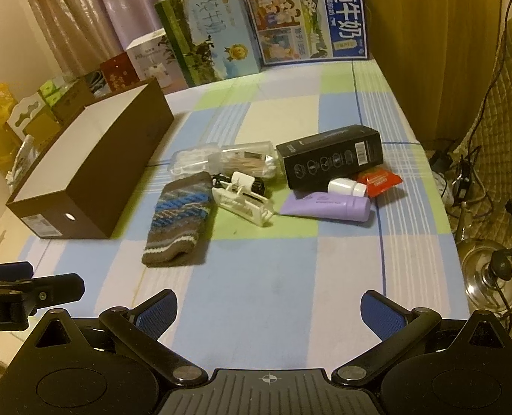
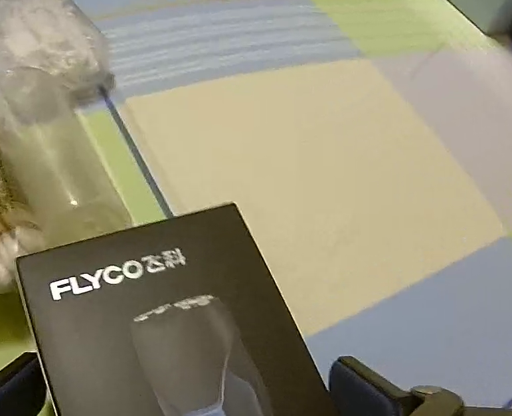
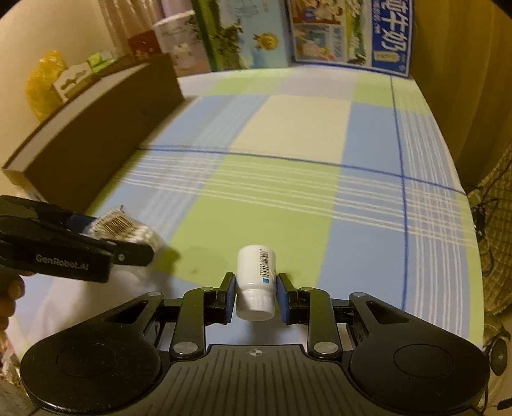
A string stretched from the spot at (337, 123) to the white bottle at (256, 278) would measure 11 inches.
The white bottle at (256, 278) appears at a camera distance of 5 inches.
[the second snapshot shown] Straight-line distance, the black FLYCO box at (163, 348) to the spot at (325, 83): 8 inches.
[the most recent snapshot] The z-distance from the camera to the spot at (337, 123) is 12 inches.
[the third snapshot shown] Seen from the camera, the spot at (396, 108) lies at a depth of 12 inches.
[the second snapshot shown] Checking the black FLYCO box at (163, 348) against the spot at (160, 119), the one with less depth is the black FLYCO box at (163, 348).
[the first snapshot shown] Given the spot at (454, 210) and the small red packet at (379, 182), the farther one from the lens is the spot at (454, 210).
